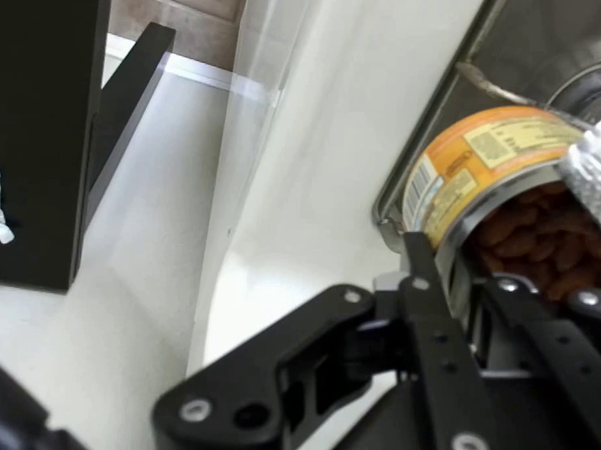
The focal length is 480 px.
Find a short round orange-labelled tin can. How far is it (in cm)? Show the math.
Location: (508, 140)
Edge pixels: (402, 211), (560, 118)
Size in pixels = sqrt((560 - 402)**2 + (211 - 118)**2) = 183 px
True size ~ 6.7 cm
Depth = focal length * true size / size in pixels = 480 * 6.7 / 183 = 17.6 cm
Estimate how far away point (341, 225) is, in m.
0.292
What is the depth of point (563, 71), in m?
0.270
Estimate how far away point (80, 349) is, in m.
0.470
